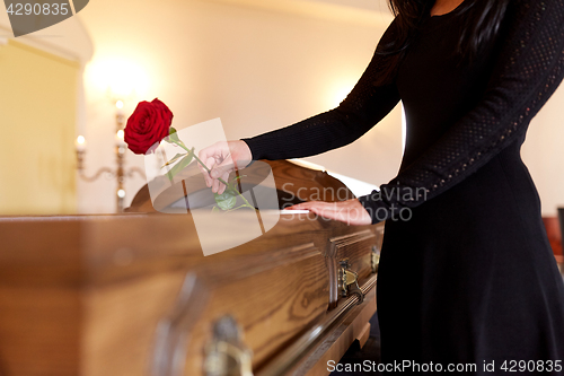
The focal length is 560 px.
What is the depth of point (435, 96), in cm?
119.2
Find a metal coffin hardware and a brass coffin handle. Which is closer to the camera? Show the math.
Metal coffin hardware: pixel (350, 282), depth ~ 150.4 cm
Brass coffin handle: pixel (227, 351), depth ~ 82.0 cm
Compare the depths: 82.0 < 150.4
Answer: brass coffin handle
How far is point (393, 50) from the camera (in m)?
1.374
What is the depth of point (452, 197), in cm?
112.8
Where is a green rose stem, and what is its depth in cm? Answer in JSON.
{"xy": [219, 178], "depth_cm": 118.4}
